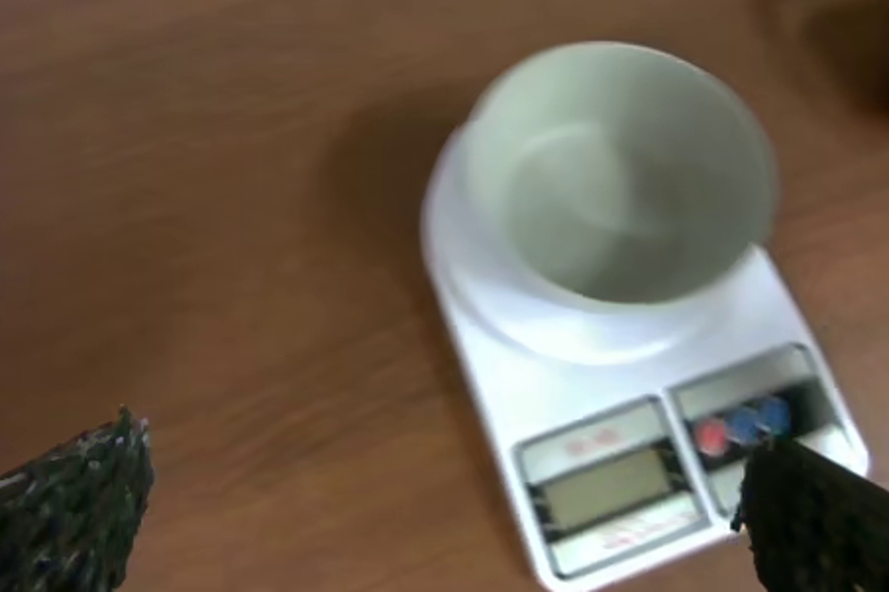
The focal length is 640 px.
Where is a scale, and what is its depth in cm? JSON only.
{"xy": [628, 398], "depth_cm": 27.7}
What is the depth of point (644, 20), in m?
0.394
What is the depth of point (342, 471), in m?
0.285
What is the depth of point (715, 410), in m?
0.276
